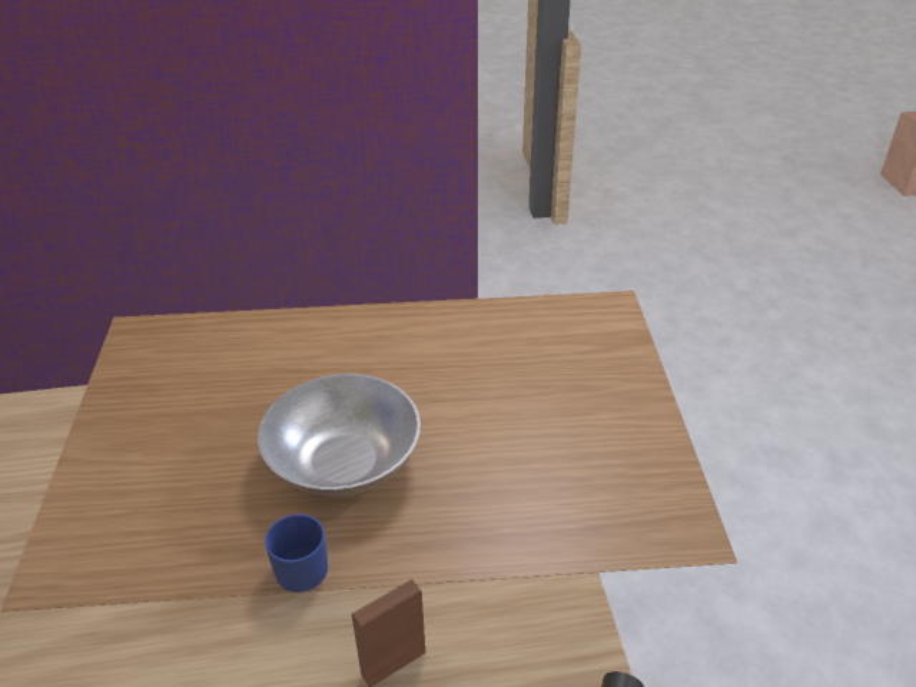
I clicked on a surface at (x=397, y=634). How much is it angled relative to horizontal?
approximately 90 deg
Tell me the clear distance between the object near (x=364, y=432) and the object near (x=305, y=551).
approximately 2.7 centimeters
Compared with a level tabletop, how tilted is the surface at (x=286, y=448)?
approximately 45 deg
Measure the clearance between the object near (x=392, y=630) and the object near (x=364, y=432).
approximately 12.9 centimeters
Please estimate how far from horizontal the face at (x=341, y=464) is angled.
approximately 0 deg
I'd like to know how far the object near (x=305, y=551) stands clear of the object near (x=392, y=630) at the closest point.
approximately 8.7 centimeters
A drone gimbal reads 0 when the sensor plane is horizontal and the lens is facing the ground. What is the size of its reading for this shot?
approximately 50 deg
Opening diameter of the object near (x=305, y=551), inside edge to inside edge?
approximately 4.4 centimeters
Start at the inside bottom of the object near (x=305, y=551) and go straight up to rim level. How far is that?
approximately 4.1 centimeters
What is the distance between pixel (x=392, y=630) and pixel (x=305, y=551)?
approximately 14.6 centimeters
